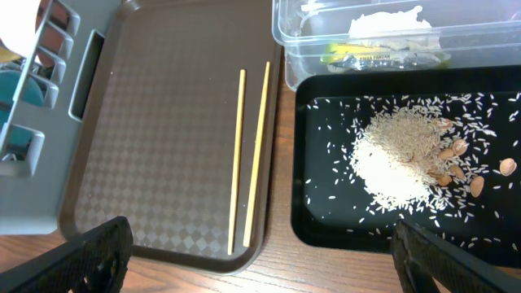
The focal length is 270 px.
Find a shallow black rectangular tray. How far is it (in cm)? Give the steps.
Position in the image: (322, 218)
Edges: (294, 166), (497, 166)
Size in pixels = 497 − 294 = 203 px
True size ≈ 20.9 cm
Distance from the camera = focal length × true size / size in pixels = 270 × 20.9 / 203 = 27.8 cm
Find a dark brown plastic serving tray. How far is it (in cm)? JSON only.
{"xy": [151, 171], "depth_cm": 36.7}
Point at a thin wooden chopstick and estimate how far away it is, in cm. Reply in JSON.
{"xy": [252, 196], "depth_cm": 31.8}
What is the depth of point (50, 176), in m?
0.367
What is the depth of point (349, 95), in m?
0.324
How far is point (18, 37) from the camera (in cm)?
34.6
